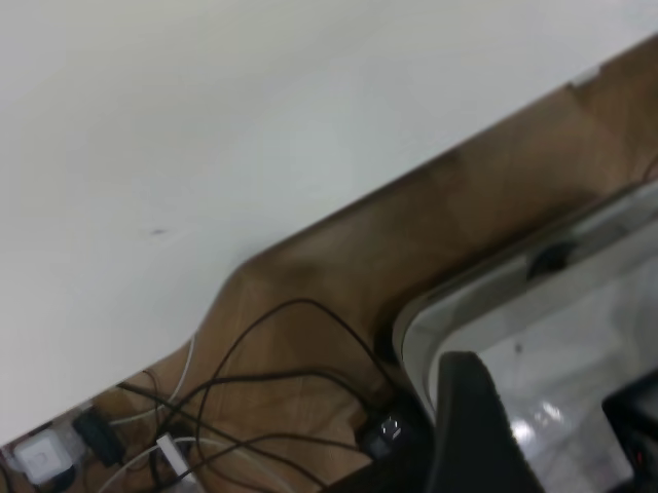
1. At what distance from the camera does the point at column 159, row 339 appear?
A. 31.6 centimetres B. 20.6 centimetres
A
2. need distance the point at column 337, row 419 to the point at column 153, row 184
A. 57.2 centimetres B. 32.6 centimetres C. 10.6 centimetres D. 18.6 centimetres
A
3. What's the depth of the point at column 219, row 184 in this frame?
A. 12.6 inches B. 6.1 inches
A
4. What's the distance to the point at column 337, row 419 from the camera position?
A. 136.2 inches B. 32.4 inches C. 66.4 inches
B
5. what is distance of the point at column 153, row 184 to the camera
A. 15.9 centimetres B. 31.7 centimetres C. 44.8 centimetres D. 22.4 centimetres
B
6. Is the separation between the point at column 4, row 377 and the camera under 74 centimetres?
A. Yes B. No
A
